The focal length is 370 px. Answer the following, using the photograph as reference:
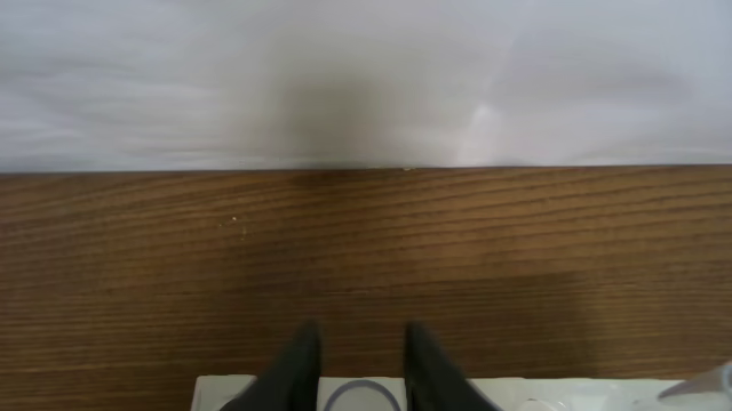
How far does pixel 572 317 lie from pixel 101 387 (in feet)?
0.856

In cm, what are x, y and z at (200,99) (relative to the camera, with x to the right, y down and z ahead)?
(-8.6, -5.8, 20.1)

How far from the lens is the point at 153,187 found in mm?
251

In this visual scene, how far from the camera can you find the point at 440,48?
0.178 meters

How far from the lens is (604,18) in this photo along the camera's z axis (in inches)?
6.52

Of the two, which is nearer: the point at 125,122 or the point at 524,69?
the point at 524,69

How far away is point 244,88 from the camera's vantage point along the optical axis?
19.6cm

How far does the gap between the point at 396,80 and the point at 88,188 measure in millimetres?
218

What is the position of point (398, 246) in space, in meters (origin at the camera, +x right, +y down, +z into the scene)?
(0.025, 0.024, 0.228)

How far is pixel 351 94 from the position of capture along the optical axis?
0.203 meters

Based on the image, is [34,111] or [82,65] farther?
[34,111]

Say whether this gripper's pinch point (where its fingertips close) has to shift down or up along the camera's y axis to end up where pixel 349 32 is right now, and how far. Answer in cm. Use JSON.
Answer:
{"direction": "up", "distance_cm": 11.6}

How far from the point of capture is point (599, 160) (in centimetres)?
25.5

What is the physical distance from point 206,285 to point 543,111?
0.727ft

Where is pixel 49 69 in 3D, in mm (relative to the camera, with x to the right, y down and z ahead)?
(-151, -67, 180)

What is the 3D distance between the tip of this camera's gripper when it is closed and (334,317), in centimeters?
11.5

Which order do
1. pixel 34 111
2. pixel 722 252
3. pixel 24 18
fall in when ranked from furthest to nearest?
pixel 722 252, pixel 34 111, pixel 24 18

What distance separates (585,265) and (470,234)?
0.073m

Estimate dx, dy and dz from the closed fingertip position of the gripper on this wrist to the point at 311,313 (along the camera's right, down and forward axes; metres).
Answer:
(-0.026, 0.025, 0.112)

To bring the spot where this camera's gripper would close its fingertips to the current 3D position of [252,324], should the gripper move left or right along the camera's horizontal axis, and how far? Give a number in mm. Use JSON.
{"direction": "left", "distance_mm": 59}

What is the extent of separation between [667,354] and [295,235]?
0.223 m

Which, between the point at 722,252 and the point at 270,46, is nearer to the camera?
the point at 270,46

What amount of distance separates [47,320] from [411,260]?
0.212 meters

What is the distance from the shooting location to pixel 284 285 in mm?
217

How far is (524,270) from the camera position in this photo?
22.3cm

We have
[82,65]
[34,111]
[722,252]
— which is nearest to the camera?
[82,65]

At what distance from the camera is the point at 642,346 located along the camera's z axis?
0.681 feet
